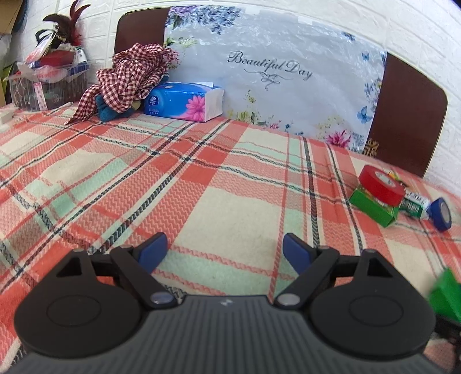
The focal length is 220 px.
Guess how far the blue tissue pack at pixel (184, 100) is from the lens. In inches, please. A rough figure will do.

14 inches

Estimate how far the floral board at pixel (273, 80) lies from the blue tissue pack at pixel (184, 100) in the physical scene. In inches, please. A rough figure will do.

7 inches

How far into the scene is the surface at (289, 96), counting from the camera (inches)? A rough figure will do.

16 inches

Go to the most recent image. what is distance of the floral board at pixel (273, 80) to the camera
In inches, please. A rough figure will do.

15 inches

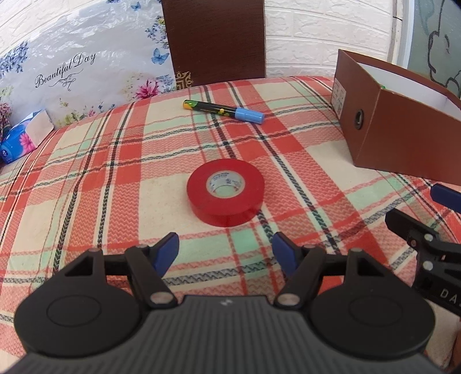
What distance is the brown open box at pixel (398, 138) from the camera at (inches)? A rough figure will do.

7 inches

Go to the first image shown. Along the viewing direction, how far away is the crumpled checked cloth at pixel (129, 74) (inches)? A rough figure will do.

12 inches

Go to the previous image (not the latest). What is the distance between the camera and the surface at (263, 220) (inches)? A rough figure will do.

7 inches

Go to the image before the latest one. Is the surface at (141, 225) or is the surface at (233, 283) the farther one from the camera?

The surface at (141, 225)

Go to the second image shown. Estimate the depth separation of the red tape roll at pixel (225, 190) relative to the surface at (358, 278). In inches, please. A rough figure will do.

5 inches

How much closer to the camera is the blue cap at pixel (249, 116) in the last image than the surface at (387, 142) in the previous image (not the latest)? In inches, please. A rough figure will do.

3 inches

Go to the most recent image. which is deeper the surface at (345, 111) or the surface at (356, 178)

The surface at (345, 111)

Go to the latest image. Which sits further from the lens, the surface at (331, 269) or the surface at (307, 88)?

The surface at (307, 88)

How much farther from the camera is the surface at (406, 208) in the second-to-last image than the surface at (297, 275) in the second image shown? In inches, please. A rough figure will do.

6 inches

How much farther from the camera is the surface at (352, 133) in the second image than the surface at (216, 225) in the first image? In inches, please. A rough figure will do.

3 inches

